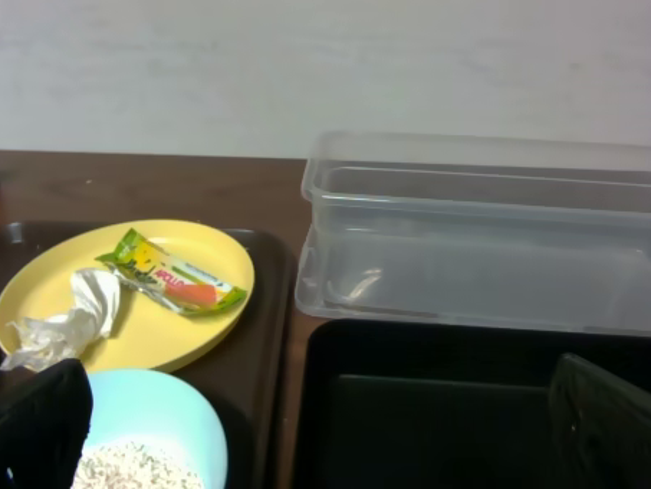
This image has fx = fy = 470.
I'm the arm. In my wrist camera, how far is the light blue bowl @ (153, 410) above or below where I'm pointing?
down by 12 cm
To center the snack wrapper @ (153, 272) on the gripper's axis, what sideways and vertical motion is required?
left by 13 cm; down by 12 cm
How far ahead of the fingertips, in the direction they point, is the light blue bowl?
11 cm
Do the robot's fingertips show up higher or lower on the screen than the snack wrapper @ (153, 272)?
lower
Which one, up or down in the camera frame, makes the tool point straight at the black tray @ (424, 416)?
down
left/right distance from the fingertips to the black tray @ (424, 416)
right by 7 cm
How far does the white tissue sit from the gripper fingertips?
25 cm
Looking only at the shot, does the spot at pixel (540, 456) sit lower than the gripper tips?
yes
